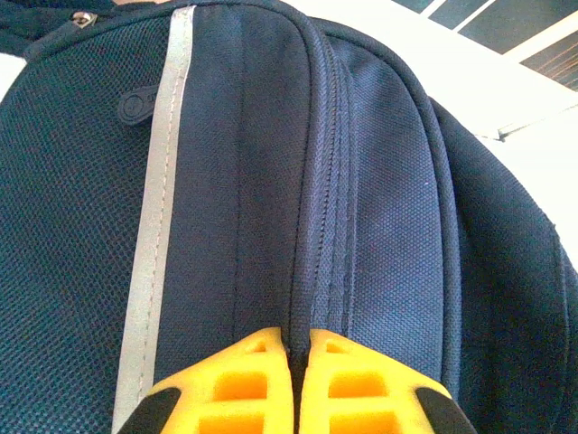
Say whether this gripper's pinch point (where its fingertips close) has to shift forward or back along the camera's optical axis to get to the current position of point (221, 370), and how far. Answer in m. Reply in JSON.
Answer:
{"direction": "back", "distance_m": 0.023}

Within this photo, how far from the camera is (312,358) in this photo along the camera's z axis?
0.074m

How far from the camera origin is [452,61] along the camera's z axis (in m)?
0.433

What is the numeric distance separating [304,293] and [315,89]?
0.192 feet

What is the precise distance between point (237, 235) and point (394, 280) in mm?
51

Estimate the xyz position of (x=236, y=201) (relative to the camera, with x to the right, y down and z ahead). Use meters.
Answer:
(-0.017, -0.006, 0.116)

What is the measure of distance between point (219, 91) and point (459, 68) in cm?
43.1

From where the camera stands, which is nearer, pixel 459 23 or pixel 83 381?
pixel 83 381

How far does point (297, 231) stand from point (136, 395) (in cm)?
6.8

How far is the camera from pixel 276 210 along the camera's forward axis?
102 millimetres

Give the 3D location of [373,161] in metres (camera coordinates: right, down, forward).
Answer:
(0.031, -0.021, 0.127)

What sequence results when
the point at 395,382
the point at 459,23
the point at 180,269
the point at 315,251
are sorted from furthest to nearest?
the point at 459,23, the point at 180,269, the point at 315,251, the point at 395,382

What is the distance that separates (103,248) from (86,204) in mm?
17

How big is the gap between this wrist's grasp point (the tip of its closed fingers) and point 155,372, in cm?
4.3

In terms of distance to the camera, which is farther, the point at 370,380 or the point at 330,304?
the point at 330,304

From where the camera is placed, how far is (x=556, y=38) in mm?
434

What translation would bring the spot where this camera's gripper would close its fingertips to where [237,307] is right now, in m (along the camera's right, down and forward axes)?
(-0.016, -0.008, 0.013)

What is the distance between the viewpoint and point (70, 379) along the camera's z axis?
0.349 ft

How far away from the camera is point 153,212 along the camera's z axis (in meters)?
0.117

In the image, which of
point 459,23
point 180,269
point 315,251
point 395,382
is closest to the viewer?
point 395,382

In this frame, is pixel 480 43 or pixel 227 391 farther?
pixel 480 43

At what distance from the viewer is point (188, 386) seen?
0.064 m

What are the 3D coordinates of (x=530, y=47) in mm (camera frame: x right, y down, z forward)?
(304, -214, 442)

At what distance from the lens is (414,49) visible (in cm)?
39.8

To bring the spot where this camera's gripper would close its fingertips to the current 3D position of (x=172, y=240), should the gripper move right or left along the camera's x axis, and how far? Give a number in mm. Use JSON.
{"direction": "left", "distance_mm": 38}

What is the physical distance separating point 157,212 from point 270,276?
44mm

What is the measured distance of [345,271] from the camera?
10.4 cm
